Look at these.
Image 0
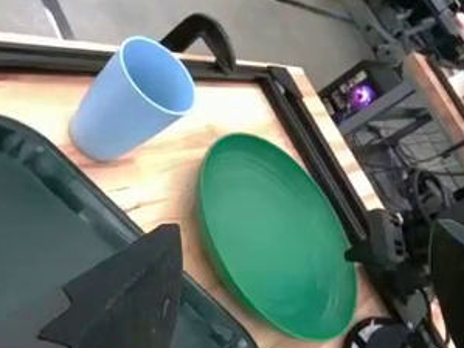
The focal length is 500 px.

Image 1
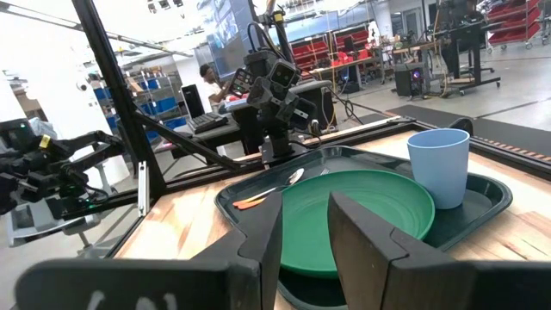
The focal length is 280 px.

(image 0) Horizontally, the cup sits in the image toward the left.
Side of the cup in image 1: right.
